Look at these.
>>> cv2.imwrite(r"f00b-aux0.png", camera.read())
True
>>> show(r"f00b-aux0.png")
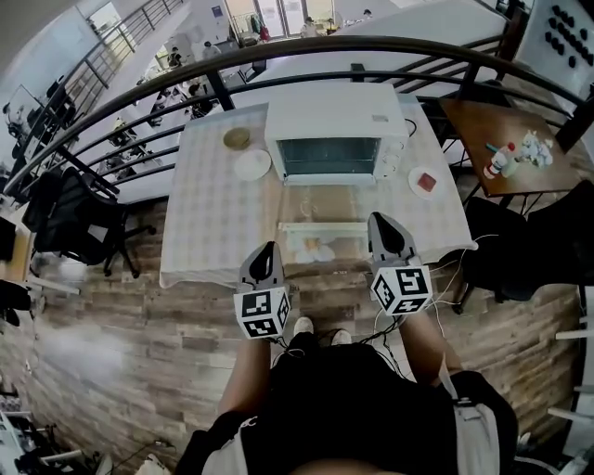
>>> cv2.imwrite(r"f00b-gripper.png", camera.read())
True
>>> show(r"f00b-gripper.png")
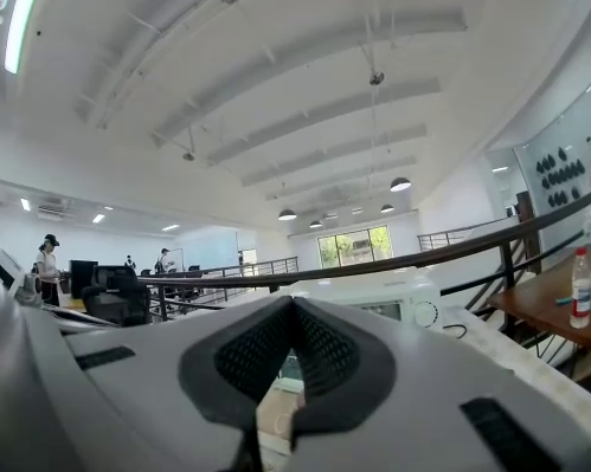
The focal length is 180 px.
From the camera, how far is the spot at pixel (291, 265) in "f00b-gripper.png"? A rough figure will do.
Roughly 24 ft
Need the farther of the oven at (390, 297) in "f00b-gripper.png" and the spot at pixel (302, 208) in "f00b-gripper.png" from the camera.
The spot at pixel (302, 208) in "f00b-gripper.png"
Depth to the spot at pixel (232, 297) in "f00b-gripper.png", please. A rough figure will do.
Roughly 15 ft
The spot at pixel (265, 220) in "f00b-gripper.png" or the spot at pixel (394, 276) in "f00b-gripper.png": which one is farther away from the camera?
The spot at pixel (265, 220) in "f00b-gripper.png"
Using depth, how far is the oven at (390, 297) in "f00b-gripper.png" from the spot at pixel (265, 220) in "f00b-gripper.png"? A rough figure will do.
Roughly 21 ft
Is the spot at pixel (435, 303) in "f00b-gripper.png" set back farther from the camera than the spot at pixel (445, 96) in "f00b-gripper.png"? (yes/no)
No
